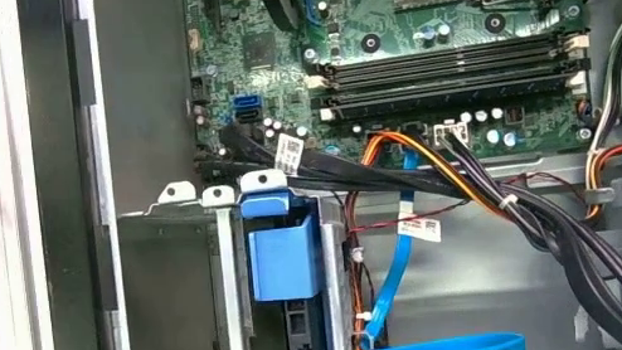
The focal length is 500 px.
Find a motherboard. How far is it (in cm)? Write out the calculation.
Position in the image: (330, 39)
Endpoints: (189, 46), (587, 46)
Size in pixels = 587 − 189 = 398 px
True size ≈ 24.1 cm
Depth = focal length × true size / size in pixels = 500 × 24.1 / 398 = 30.3 cm
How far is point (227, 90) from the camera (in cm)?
33.0
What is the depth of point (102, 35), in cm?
22.5
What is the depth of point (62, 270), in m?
0.18
